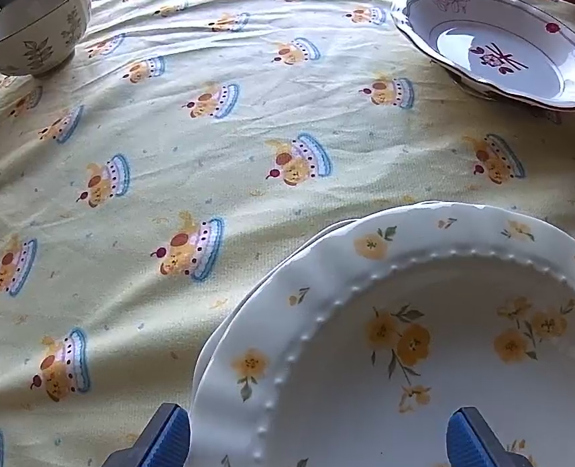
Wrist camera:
Farther one, the yellow cupcake-print cloth at column 244, row 153 or the dark-rimmed dish at column 506, row 53?

The dark-rimmed dish.

Is the spot at column 380, row 253 less than 6 cm out from the lens? Yes or no?

No.

Taking depth into account, what's the distance between the yellow cupcake-print cloth at column 244, row 153 and the dark-rimmed dish at column 506, row 53?

~22.7 cm.

Tell me which of the spot at column 285, row 376 and the spot at column 38, row 322 sits nearer to the lens.

The spot at column 285, row 376.

